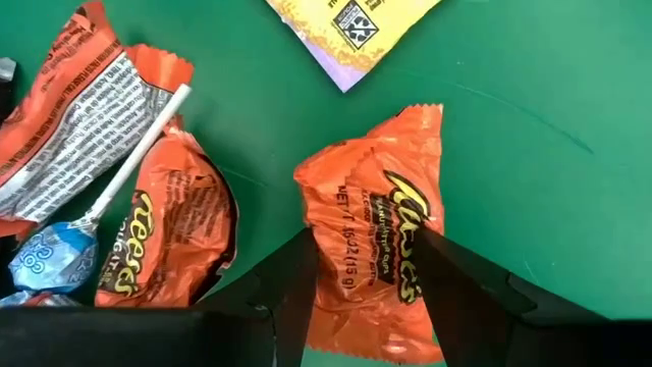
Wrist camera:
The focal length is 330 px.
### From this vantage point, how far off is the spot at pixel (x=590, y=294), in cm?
11.5 centimetres.

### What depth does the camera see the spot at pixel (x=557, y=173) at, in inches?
Around 4.4 inches.

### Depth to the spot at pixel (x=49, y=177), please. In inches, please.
Approximately 3.6 inches.

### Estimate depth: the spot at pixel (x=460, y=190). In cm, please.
Its depth is about 11.1 centimetres.

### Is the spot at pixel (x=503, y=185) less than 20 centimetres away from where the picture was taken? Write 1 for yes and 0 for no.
1

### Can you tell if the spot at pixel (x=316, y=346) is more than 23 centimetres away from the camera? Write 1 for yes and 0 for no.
0

